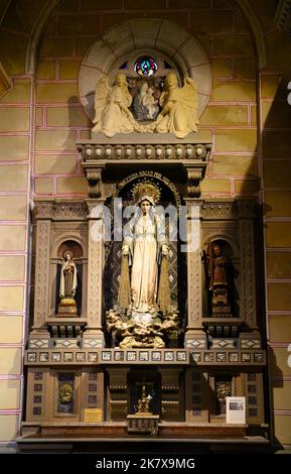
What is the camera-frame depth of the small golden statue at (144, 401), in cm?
835.9
